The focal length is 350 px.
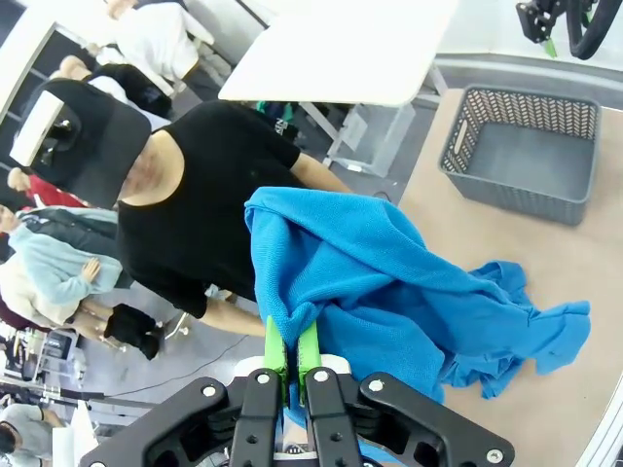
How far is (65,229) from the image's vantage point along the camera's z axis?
1.530m

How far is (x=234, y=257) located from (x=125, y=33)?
2535 millimetres

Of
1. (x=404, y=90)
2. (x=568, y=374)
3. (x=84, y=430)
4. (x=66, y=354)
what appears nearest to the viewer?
(x=568, y=374)

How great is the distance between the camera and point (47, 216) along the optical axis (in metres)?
1.505

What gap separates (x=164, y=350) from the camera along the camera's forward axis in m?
2.730

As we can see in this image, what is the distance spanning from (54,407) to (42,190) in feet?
15.325

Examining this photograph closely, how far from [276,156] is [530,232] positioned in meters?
0.550

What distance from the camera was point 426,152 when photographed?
828 mm

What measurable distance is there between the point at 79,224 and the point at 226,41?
245.9cm

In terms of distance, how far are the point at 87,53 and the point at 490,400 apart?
6913 millimetres

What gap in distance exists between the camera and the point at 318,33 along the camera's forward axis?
4.456 feet

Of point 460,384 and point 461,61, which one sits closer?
point 460,384

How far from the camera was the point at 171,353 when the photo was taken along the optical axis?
2.650m

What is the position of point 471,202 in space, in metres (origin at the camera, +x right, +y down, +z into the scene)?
(0.342, -0.069, 0.709)

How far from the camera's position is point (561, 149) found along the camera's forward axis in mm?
606

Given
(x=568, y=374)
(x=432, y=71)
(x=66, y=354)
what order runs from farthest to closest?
1. (x=66, y=354)
2. (x=432, y=71)
3. (x=568, y=374)

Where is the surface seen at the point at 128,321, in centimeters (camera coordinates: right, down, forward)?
(-153.3, 71.9, 259.9)

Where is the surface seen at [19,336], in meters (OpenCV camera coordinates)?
(-4.020, 1.390, 3.499)

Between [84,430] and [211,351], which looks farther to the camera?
[211,351]

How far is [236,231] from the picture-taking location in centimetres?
70.8

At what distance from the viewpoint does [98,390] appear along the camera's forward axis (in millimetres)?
3360

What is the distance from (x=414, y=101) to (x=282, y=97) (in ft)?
3.679

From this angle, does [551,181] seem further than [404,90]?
No
